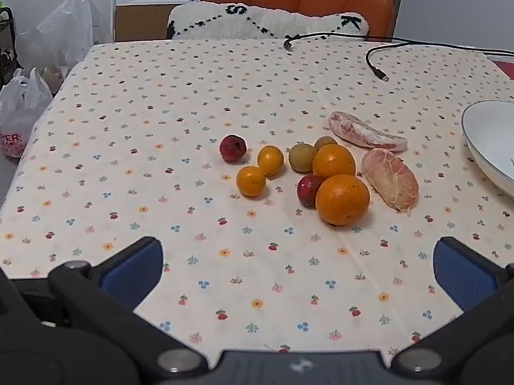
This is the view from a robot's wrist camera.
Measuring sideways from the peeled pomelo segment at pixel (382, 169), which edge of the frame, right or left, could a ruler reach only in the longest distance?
Left.
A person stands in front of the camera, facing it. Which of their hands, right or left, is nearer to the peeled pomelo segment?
Left.
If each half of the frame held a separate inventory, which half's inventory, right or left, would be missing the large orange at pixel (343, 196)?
Left.
